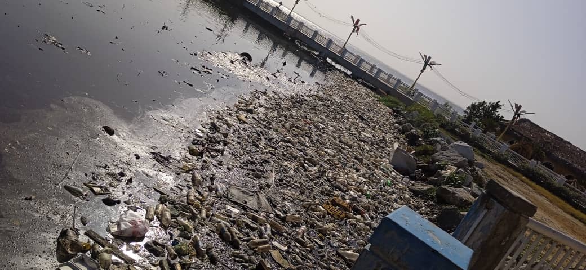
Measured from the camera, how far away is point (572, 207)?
23344 mm

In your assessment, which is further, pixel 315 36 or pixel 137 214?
pixel 315 36

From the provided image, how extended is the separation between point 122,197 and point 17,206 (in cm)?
120

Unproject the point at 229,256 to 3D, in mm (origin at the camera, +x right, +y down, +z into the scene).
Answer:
(-821, 1573, 5086)

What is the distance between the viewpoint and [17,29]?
9.66 m

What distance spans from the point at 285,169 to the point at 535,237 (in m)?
5.42

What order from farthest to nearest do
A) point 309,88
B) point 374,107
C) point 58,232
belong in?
point 374,107 → point 309,88 → point 58,232

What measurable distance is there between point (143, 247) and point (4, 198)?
1652mm

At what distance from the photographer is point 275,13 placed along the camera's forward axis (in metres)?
40.5

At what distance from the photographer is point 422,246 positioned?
91.4 inches

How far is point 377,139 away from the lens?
1675 cm

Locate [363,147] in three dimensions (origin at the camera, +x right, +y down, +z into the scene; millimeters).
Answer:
(2558, 459, 14203)

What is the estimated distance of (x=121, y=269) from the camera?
4055mm

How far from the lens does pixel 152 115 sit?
8797 millimetres

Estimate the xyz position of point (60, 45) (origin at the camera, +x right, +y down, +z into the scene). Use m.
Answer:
(-6.07, -2.35, 10.26)

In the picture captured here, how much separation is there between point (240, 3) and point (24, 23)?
102 feet

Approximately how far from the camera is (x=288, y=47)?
35.5 m

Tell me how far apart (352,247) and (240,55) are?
14.6 meters

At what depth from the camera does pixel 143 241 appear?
15.3 feet

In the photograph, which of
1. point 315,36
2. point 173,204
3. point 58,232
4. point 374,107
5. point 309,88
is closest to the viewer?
point 58,232

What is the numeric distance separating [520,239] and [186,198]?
4.38 metres

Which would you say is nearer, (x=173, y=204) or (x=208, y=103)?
(x=173, y=204)

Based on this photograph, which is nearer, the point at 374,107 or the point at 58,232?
the point at 58,232
